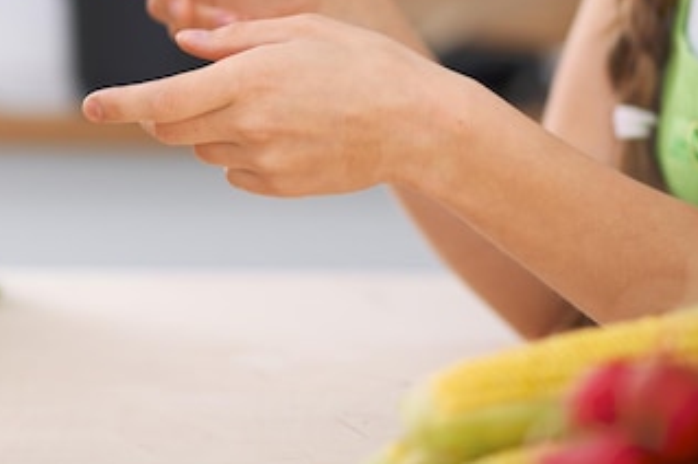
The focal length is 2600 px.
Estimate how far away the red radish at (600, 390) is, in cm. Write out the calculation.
Edges: (607, 362), (587, 428)
Actual size ≈ 2.4 cm
Size in pixels = √((607 - 587)² + (428 - 362)²) = 69 px
Distance = focal length × actual size / size in pixels = 2600 × 2.4 / 69 = 90.4 cm
